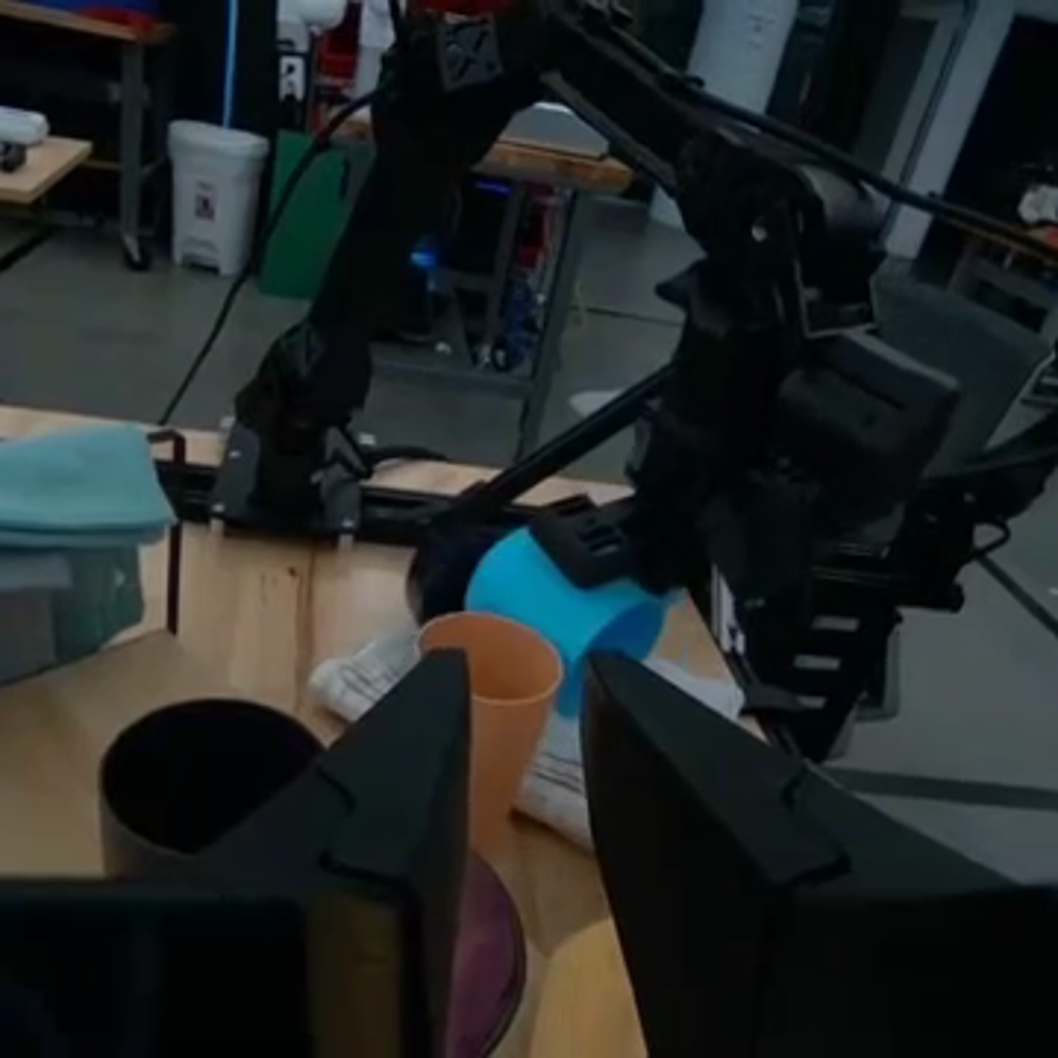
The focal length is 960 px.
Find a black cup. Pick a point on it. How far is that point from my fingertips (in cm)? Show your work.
Where the fingertips would meet: pixel (541, 704), depth ≈ 11.0 cm
Black cup: pixel (201, 762), depth ≈ 35.5 cm
Ahead = object depth − fingertip depth = 35.5 − 11.0 = 24.5 cm
Right of the fingertips ≈ -10.4 cm
Down from the fingertips ≈ 6.5 cm
Straight-line distance = √(ahead² + right² + down²) = √(24.5² + (-10.4)² + 6.5²) = 27.4 cm
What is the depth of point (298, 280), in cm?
451.8
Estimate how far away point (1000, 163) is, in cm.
552.2
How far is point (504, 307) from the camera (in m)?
3.426
